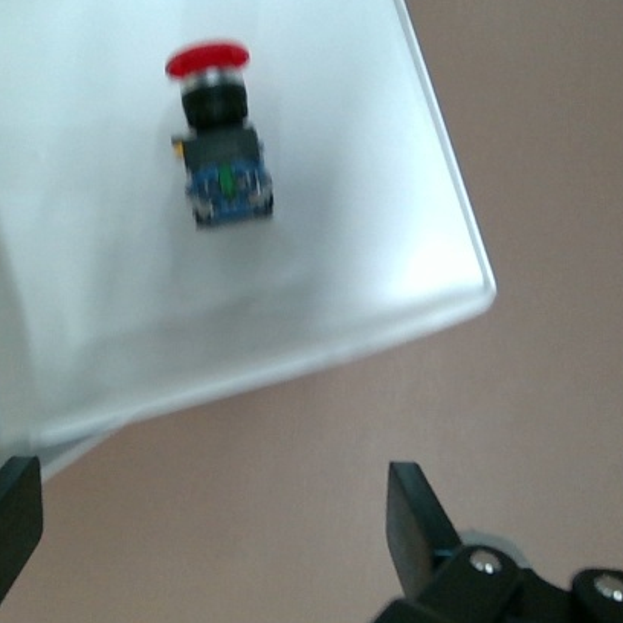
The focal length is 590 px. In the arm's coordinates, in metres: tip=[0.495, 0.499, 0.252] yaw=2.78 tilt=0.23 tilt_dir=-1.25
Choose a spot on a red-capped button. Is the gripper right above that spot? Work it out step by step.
Red-capped button: at (205, 55)
Where the gripper would land: (293, 368)
Error right in the image ≈ -0.022 m
Error up in the image ≈ 0.155 m
Image right, in the arm's axes = (cos(yaw), sin(yaw)) = (cos(2.78), sin(2.78)) = (-0.935, 0.354)
Image up, in the arm's axes = (-sin(yaw), cos(yaw)) = (-0.354, -0.935)
Move = error right * image right + error up * image up = -0.022 * (-0.935, 0.354) + 0.155 * (-0.354, -0.935) = (-0.034, -0.153) m
New position = tip + move = (0.495, 0.499) + (-0.034, -0.153) = (0.461, 0.346) m
Length of the move = sqrt((-0.034)^2 + (-0.153)^2) = 0.157 m
Lined up (within 0.02 m)? 0.157 >= 0.02, so no
